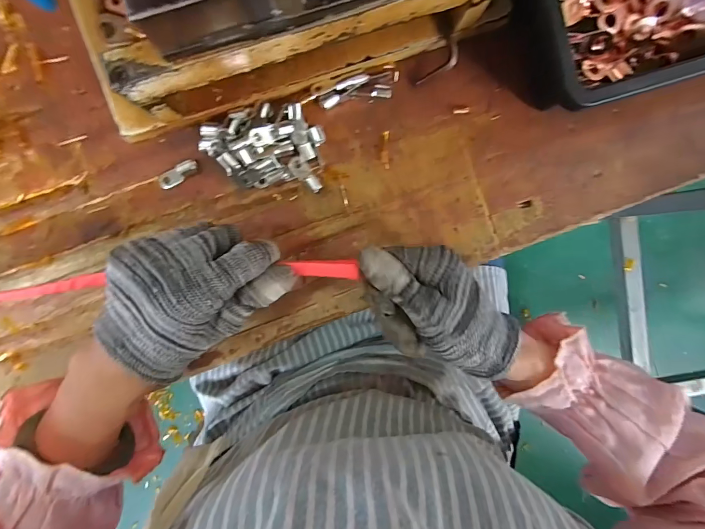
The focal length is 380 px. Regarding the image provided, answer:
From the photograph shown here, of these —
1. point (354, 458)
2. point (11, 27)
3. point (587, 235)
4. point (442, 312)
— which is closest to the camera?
point (354, 458)

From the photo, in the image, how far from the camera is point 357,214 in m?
0.305

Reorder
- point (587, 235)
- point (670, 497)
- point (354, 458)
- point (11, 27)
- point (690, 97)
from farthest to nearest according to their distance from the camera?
point (587, 235)
point (690, 97)
point (11, 27)
point (670, 497)
point (354, 458)

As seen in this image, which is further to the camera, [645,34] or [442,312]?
[645,34]

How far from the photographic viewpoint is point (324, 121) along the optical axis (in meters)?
0.297

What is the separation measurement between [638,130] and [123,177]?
418 mm

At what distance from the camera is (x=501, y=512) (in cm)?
18.0

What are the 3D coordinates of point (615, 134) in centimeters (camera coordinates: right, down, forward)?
(21.6, -10.6, 30.9)

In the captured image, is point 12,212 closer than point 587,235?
Yes

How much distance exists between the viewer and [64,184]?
29.5 centimetres

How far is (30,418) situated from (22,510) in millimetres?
55

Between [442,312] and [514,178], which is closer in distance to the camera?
[442,312]

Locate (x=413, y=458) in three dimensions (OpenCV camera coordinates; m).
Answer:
(0.033, 0.104, 0.202)

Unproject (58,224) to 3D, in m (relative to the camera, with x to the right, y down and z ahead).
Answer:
(-0.233, -0.032, 0.297)

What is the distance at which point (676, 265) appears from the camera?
1163 millimetres

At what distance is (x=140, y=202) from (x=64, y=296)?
0.096m

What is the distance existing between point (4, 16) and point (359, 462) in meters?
0.397

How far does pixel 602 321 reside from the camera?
1078 mm

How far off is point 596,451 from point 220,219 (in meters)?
0.318

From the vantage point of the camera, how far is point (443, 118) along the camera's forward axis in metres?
0.302

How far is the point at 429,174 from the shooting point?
0.307 m

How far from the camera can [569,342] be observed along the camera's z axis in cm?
25.2

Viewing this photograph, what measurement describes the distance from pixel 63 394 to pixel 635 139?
1.505 feet
